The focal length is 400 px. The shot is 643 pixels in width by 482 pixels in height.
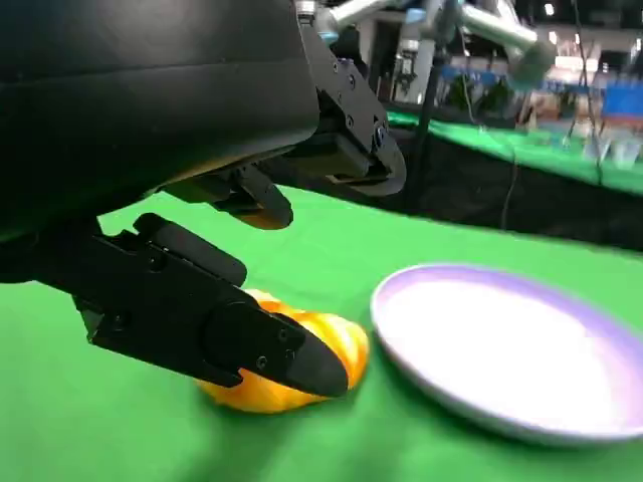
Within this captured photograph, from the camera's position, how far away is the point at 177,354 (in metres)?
0.095

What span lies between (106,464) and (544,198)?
38.65 inches

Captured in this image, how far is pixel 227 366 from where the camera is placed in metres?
0.110

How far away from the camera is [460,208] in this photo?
99.0cm

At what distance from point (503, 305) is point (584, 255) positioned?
0.882 ft

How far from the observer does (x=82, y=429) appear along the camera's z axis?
190mm

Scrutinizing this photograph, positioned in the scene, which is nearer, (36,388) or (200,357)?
(200,357)

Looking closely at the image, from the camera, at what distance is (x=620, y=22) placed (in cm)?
473.4

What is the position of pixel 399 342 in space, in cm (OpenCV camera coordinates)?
(5.1, 7.2, 28.1)

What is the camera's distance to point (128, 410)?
20.4 centimetres

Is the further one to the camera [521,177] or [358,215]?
[521,177]

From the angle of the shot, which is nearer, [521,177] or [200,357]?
[200,357]

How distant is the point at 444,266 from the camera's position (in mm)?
360

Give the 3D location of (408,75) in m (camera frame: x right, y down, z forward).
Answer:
(0.319, -0.658, 1.548)

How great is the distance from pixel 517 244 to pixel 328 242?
27.3 cm

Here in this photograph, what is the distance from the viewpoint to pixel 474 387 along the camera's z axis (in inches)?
9.81

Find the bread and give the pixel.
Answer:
(337, 342)

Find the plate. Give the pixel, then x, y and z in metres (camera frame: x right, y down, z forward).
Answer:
(512,351), at (0.138, 0.082, 0.292)

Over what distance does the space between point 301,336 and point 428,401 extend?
0.143 m
